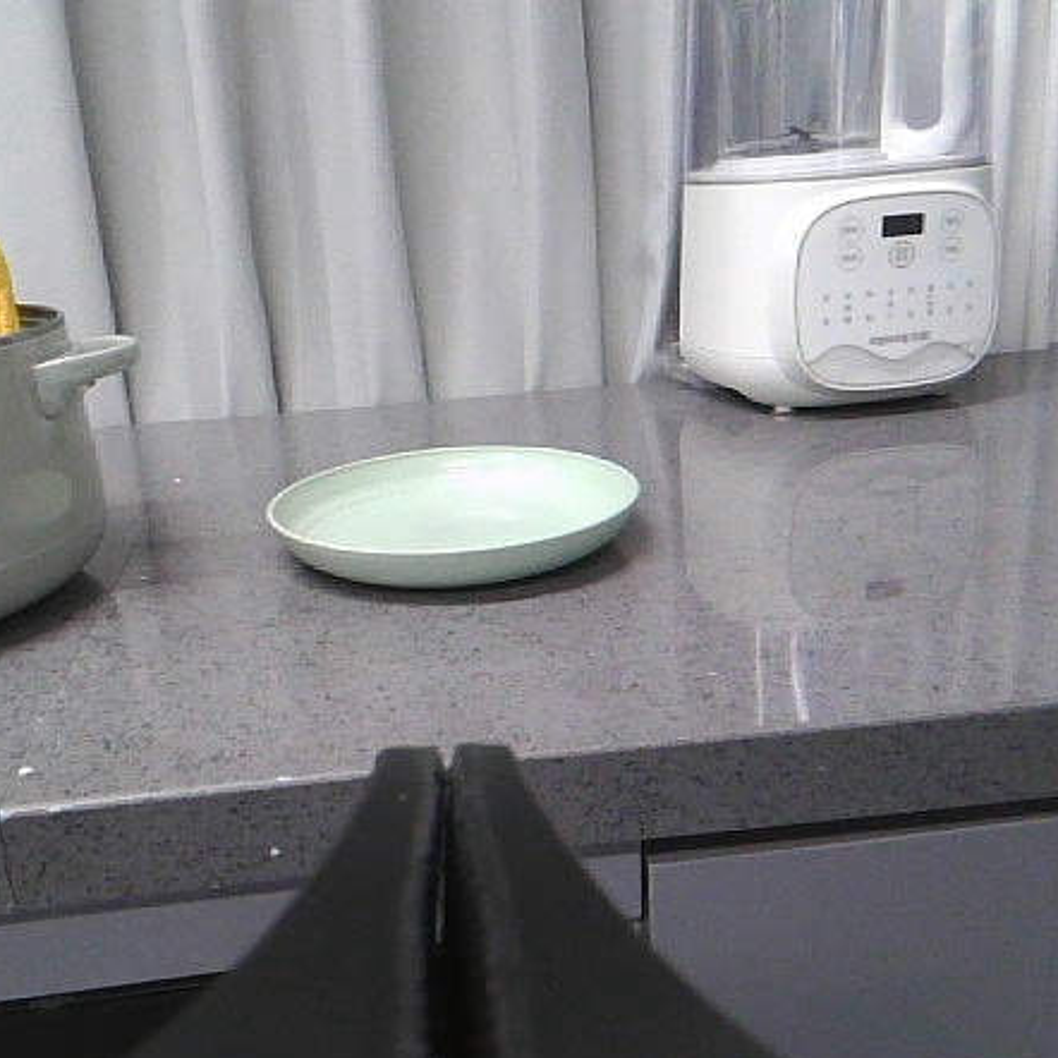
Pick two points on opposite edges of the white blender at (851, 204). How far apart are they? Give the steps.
Actual size ≈ 21.9 cm
Endpoints: (683, 204), (989, 204)
Size in pixels = 989 - 683 = 306 px
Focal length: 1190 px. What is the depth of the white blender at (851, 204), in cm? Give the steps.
Distance from the camera = focal length · actual size / size in pixels = 1190 · 21.9 / 306 = 85.2 cm
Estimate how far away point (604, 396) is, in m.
1.005
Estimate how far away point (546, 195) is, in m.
0.991
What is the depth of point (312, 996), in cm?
7.4
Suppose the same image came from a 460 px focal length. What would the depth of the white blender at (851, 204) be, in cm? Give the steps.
Distance from the camera = focal length · actual size / size in pixels = 460 · 21.9 / 306 = 32.9 cm
